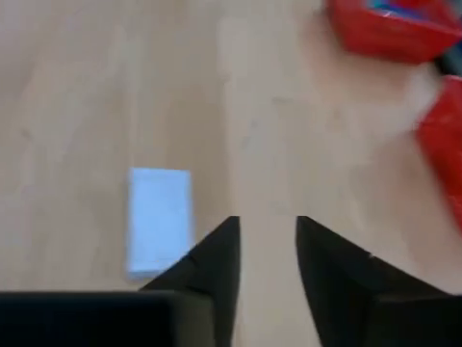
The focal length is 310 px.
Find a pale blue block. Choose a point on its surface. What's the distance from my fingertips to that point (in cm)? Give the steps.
Where the fingertips would meet: at (268, 229), depth ≈ 10.9 cm
Pale blue block: at (160, 245), depth ≈ 16.0 cm
Ahead = object depth − fingertip depth = 16.0 − 10.9 = 5.1 cm
Right of the fingertips ≈ -5.1 cm
Down from the fingertips ≈ 1.7 cm
Distance = √(ahead² + right² + down²) = √(5.1² + (-5.1)² + 1.7²) = 7.4 cm
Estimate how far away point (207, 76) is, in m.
0.264
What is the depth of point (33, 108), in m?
0.199
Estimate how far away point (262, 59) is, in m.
0.300
